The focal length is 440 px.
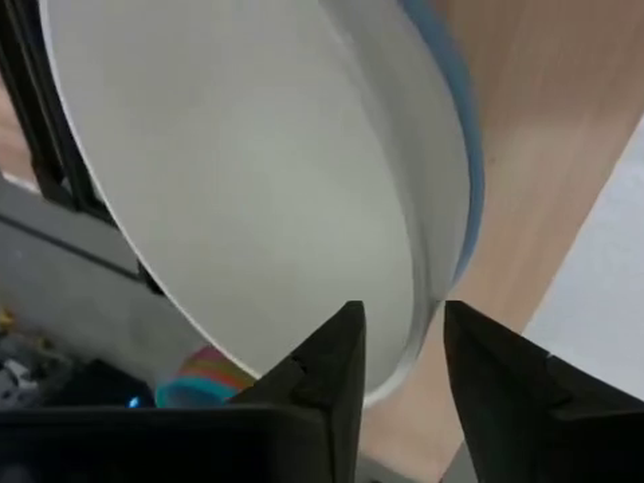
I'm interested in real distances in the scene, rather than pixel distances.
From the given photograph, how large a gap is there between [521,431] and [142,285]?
2.460 m

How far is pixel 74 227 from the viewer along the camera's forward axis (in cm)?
232.7

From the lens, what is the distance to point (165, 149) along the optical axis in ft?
0.586

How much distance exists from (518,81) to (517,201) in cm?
5.4

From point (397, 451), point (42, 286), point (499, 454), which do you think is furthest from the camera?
point (42, 286)

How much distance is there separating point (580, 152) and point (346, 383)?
148mm

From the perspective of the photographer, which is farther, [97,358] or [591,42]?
[97,358]

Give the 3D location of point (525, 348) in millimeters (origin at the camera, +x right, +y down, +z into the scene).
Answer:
(36, 19, 74)

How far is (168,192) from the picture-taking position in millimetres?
183

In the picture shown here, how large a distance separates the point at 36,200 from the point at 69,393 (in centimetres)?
133.3

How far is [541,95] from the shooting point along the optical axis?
16.0cm

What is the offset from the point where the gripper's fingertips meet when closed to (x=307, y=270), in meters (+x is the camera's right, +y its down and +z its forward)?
(-0.026, -0.009, 0.071)

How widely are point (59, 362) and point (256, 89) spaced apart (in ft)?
12.508

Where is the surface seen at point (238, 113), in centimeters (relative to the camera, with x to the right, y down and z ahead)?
(-3.2, -5.0, 17.3)

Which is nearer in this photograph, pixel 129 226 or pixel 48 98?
pixel 129 226

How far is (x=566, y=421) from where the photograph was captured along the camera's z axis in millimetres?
51

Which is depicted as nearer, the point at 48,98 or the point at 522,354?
the point at 522,354

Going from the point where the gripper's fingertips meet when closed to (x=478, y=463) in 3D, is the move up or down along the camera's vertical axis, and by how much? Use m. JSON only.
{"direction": "down", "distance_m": 0.023}

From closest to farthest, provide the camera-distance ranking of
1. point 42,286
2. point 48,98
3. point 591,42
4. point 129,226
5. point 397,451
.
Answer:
point 591,42, point 129,226, point 397,451, point 48,98, point 42,286

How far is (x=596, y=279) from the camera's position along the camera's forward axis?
1.116ft

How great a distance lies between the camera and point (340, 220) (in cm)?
17.2

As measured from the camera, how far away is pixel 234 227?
0.617 feet

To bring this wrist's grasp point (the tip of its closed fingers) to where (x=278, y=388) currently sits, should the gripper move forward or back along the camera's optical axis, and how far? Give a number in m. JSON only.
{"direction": "back", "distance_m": 0.044}

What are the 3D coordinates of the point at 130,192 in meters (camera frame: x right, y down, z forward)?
(-0.074, -0.019, 0.178)

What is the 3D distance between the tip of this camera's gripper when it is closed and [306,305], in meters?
0.072

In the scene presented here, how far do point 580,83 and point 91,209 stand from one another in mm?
597

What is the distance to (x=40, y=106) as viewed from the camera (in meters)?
0.550
